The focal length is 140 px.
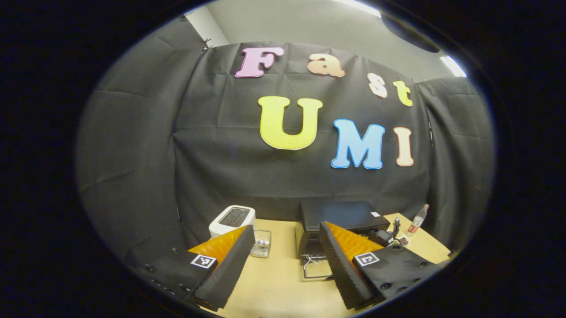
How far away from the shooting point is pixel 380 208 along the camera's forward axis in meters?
0.77

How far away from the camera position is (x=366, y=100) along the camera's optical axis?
2.317ft

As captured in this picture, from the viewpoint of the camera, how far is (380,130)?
2.367ft

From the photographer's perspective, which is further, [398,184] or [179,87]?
[398,184]

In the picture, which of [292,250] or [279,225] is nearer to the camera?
[292,250]

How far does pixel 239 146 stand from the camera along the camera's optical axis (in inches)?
28.00

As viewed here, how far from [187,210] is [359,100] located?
4.553 ft

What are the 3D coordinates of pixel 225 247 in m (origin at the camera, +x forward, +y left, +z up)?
(0.091, 0.049, -0.081)

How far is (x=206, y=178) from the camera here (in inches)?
28.47

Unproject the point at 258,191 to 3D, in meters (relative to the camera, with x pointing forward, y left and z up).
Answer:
(0.740, 0.135, -0.178)

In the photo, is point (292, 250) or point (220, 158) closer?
point (292, 250)

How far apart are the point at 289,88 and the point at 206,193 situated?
2.781ft

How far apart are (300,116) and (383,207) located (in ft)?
2.91

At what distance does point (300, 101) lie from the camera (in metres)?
0.70

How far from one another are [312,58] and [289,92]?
1.151ft

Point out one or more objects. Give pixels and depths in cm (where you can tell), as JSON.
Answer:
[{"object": "tabletop", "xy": [283, 287]}, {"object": "oven door", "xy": [316, 267], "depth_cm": 38.4}]

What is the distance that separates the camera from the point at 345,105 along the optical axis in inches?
28.16

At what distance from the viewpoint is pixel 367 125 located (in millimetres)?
732
